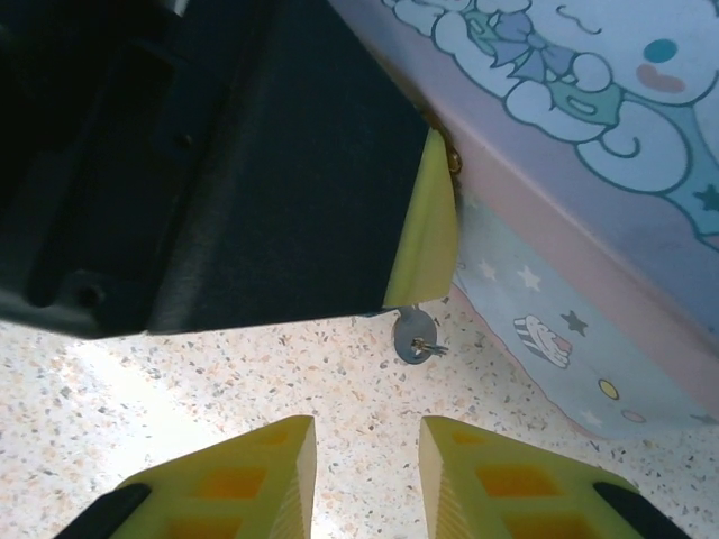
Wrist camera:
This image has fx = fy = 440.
How far is the pale cartoon tin at 584,146 away from the spot at pixel 520,394 in centimetres?
14.2 centimetres

Find the distance between the spot at pixel 473,166 and the camera. Answer in centimetres.
8.7 centimetres

Of the pale cartoon tin at 584,146 and the spot at pixel 520,394, which lies nearer to the camera?
The pale cartoon tin at 584,146

I'd like to know which is nearer the camera: the spot at pixel 355,418 or the spot at pixel 235,139.
The spot at pixel 235,139

